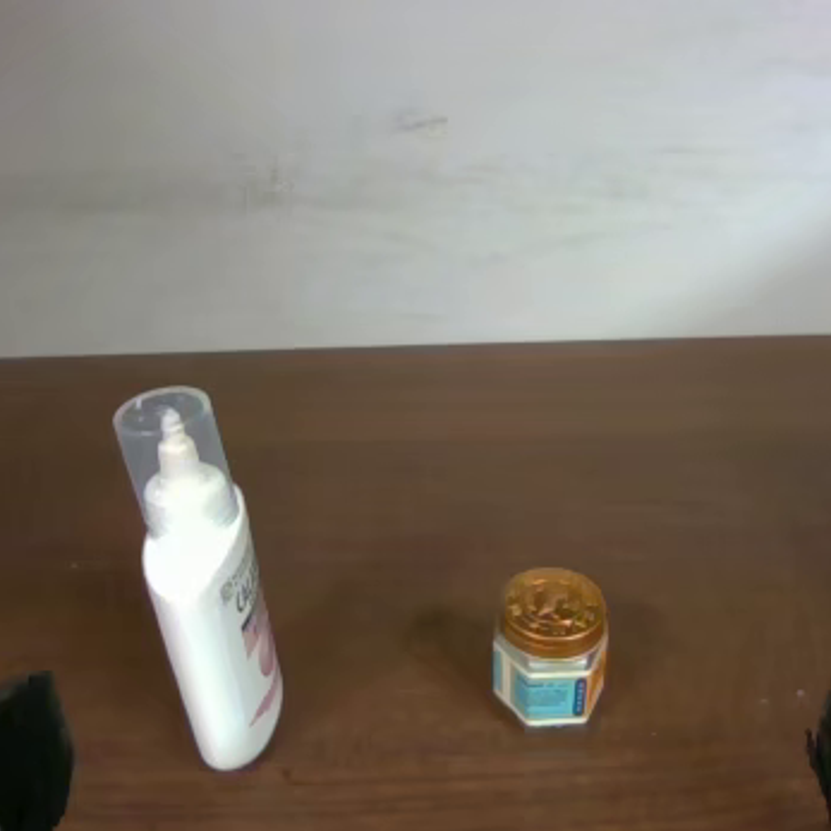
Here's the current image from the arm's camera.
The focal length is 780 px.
Imagine looking back at the camera from the far side of the scene. Would the bottle located at column 199, row 559 be on your right or left compared to the jar?
right
In a horizontally mirrored copy of this shot, the jar sits on which side of the bottle located at column 199, row 559, left or right?
left
